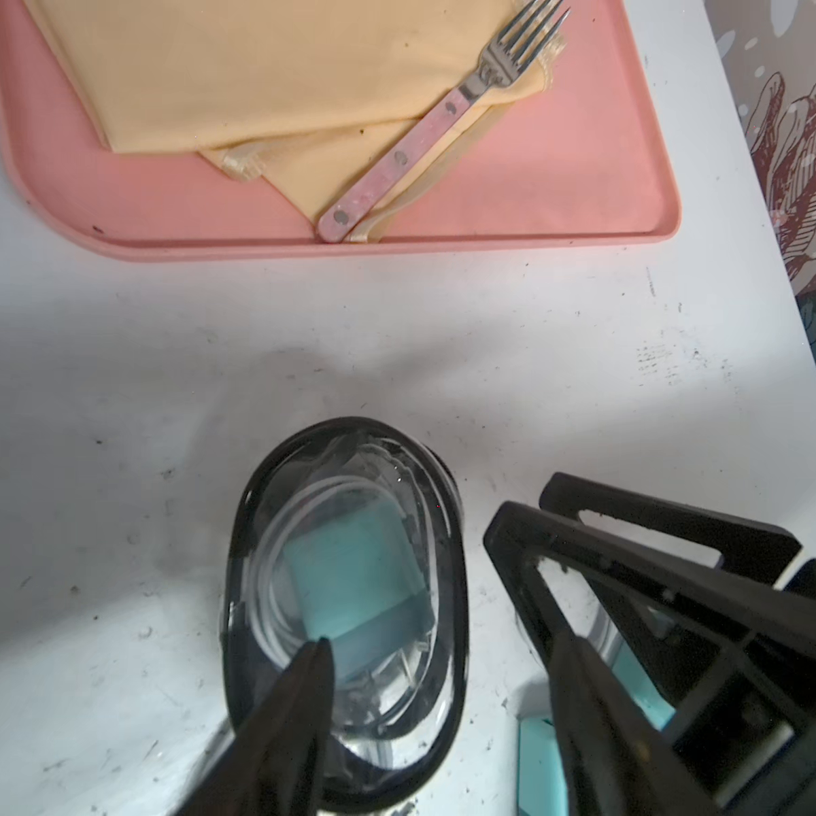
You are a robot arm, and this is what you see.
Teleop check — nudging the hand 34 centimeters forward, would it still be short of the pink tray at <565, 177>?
No.
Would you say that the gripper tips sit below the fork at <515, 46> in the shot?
Yes.
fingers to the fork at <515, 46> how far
312 millimeters.
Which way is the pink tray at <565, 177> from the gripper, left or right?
Right.
